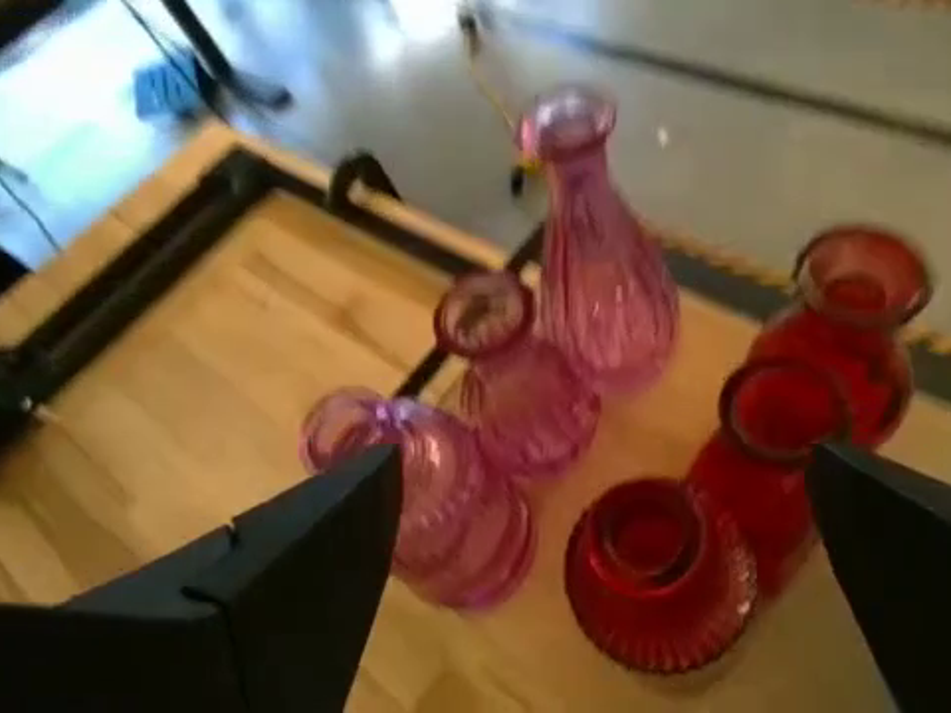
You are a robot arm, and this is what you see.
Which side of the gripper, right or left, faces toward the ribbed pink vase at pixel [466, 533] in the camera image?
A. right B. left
B. left
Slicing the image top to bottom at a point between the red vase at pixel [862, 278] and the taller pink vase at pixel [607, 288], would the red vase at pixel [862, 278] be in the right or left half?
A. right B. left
A. right
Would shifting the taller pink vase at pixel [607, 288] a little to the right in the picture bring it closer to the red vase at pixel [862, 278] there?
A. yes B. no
A. yes
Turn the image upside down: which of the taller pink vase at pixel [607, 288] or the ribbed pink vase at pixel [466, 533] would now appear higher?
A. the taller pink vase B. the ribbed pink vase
B. the ribbed pink vase
